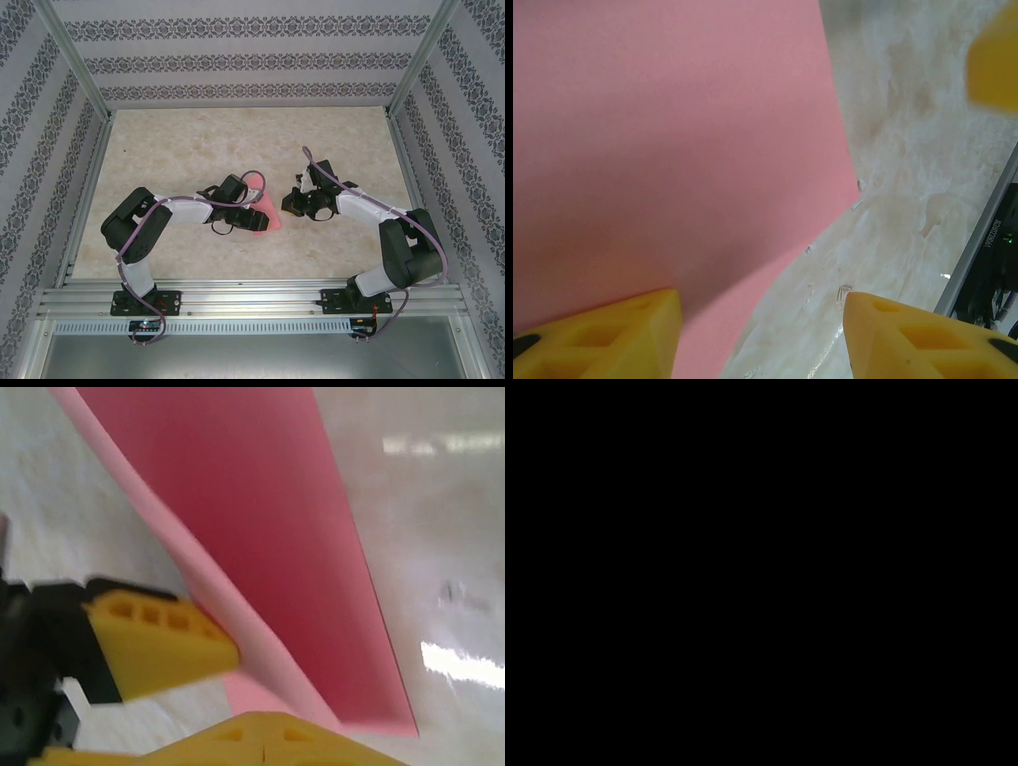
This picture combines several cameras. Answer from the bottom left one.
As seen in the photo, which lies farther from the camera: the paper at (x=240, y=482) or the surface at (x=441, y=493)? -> The paper at (x=240, y=482).
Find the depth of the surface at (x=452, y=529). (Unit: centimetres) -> 11.6 cm.
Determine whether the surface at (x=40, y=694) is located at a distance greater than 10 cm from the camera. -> Yes.
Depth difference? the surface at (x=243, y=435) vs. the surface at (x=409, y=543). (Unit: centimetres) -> 3.2 cm.
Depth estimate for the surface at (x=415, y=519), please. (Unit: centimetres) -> 12.3 cm.
